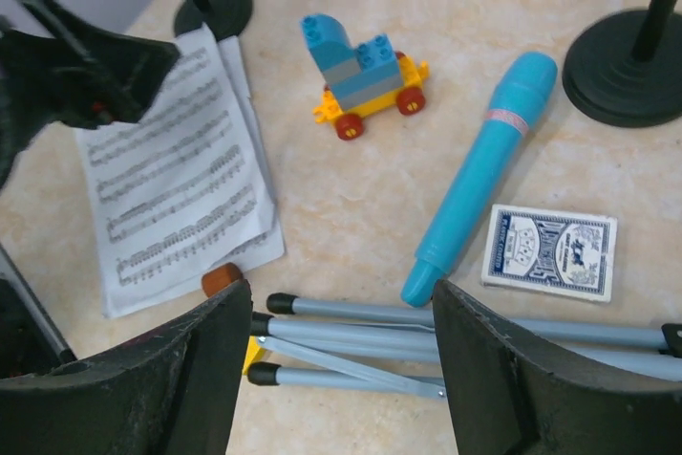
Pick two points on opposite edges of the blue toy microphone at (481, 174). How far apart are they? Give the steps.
Actual span ≈ 23.3 cm
Opposite edges: (416, 306), (542, 54)
Span in pixels = sqrt((542 - 416)^2 + (306 - 54)^2) = 282 px
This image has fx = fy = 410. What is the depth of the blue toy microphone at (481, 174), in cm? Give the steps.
Distance from the camera = focal length * actual span / span in pixels = 410 * 23.3 / 282 = 33.9 cm
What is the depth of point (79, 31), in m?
0.275
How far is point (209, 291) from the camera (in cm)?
37.9
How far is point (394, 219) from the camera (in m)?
0.377
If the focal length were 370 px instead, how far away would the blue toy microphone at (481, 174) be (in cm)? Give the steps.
Distance from the camera = focal length * actual span / span in pixels = 370 * 23.3 / 282 = 30.6 cm
